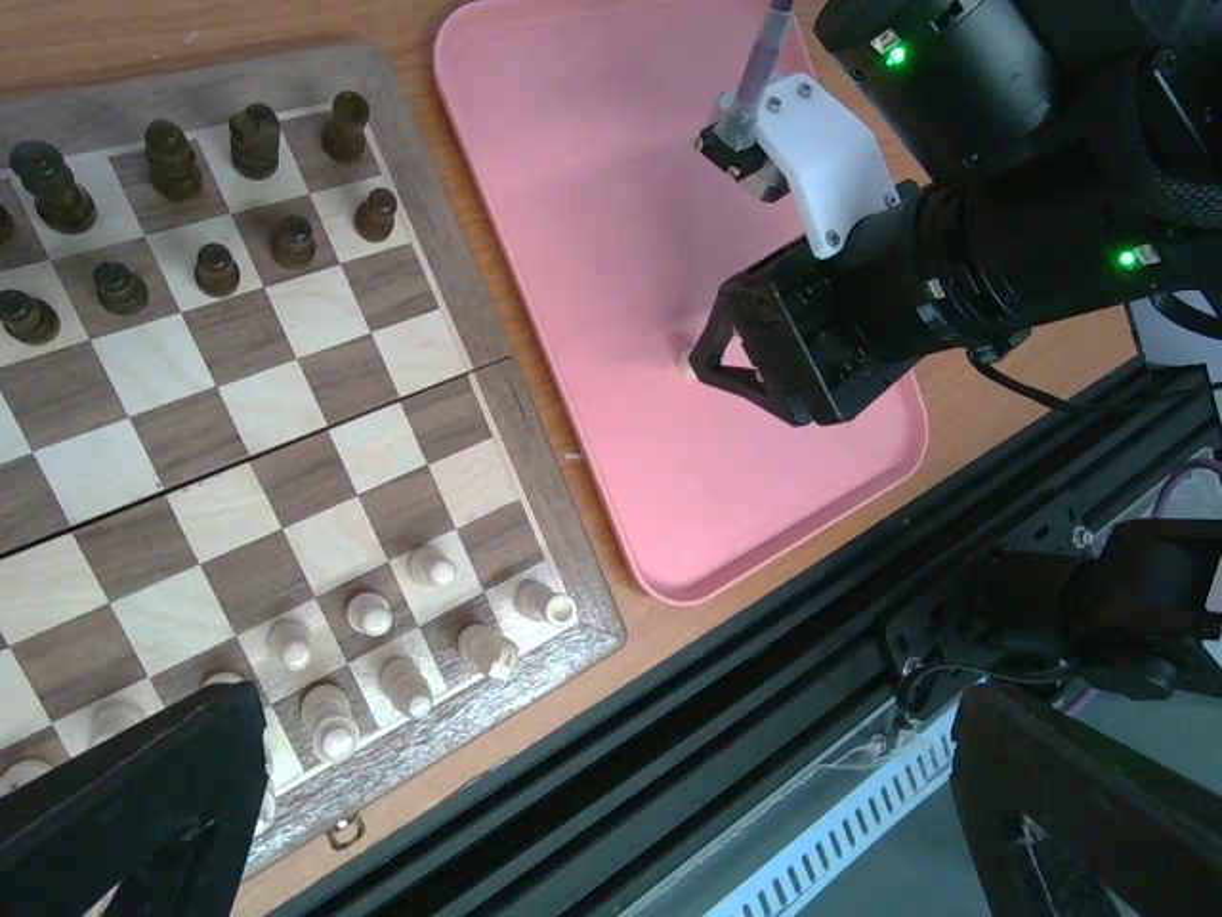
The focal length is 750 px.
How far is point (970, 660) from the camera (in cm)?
46.9
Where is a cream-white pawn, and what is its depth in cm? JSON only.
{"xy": [485, 648], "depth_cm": 29.2}
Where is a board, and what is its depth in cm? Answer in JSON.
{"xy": [226, 467], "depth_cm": 27.8}
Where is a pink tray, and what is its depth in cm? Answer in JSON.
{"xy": [579, 100], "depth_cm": 37.3}
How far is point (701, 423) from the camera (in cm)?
39.7
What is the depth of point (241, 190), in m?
0.284
